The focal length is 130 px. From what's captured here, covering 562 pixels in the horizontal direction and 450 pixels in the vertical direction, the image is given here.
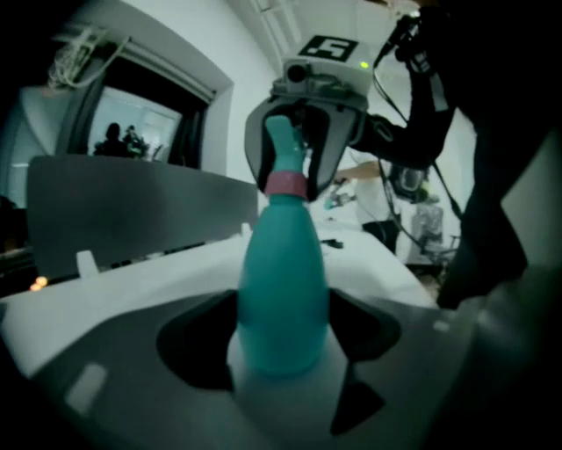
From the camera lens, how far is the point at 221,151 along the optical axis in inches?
27.37

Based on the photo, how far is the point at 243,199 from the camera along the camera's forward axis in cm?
58.2

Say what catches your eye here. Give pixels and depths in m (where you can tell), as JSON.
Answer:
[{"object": "pink collar", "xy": [287, 185], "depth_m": 0.080}, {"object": "bottle", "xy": [282, 289]}]

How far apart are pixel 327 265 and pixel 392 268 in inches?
6.21

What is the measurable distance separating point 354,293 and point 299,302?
0.036 m

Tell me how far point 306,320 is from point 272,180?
8.8cm

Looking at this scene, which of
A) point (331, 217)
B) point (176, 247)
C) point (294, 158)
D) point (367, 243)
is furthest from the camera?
point (331, 217)

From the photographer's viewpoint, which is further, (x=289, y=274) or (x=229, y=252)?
(x=229, y=252)

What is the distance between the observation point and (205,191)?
398mm

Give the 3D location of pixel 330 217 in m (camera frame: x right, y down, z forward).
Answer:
(0.632, -0.101, 1.664)

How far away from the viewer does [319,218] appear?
5.663ft

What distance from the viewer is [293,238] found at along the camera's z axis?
74mm

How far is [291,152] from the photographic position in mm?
82

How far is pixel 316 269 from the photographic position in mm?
75

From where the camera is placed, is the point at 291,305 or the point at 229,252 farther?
the point at 229,252

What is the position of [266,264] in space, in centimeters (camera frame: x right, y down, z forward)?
(-0.9, 2.2, 7.2)

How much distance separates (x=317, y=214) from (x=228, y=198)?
1418 mm

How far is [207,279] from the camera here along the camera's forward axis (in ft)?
0.725
